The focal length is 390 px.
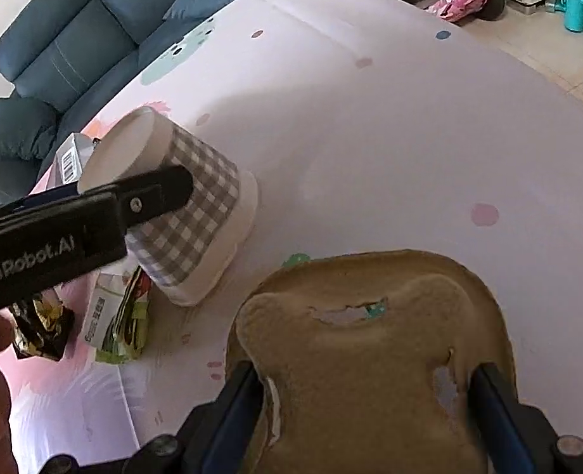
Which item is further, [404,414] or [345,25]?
[345,25]

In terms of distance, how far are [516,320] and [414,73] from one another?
160 mm

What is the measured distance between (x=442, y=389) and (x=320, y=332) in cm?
3.5

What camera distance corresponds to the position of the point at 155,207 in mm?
145

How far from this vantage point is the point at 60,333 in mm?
242

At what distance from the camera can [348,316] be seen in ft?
0.321

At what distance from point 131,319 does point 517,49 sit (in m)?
1.301

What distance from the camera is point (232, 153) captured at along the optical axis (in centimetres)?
25.4

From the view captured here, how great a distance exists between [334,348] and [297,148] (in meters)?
0.157

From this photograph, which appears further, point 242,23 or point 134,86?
point 134,86

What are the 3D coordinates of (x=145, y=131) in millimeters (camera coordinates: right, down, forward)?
(-64, -45, 154)

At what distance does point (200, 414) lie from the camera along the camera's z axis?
88 millimetres

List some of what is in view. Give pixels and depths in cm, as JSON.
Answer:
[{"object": "play mat", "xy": [556, 223], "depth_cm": 13.5}, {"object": "dark wrapper", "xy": [39, 328], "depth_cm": 22.9}, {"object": "grey-checked paper cup", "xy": [188, 217], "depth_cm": 17.3}, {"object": "brown moulded-pulp tray", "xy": [365, 439], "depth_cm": 8.0}]

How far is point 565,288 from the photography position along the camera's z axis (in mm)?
122

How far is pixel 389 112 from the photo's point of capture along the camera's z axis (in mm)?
207

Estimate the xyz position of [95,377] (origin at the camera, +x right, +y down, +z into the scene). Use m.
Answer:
(-0.136, 0.089, 0.225)

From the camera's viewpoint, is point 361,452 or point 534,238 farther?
point 534,238

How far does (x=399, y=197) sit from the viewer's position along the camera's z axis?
0.178 metres
